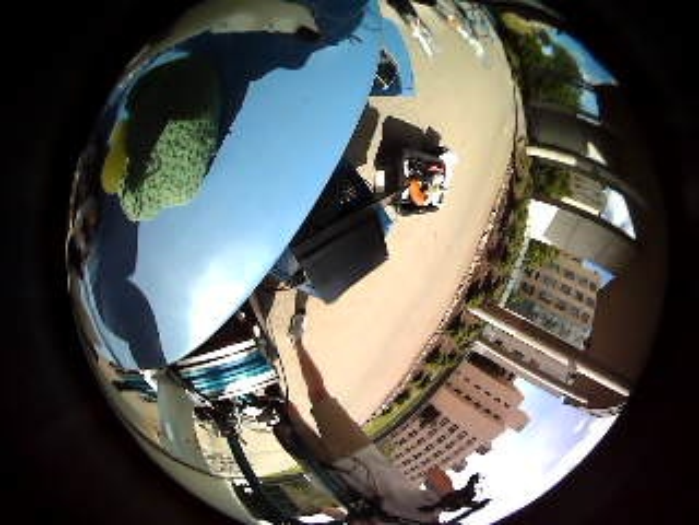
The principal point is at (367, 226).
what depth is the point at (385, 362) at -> Somewhere near 247.0 centimeters.
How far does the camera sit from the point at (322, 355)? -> About 145.1 centimeters from the camera.
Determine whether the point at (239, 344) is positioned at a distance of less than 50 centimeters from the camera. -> Yep.
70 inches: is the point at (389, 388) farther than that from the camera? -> Yep.
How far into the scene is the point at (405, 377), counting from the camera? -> About 358.3 centimeters from the camera.
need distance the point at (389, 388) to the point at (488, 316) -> I get 335.7 centimeters.
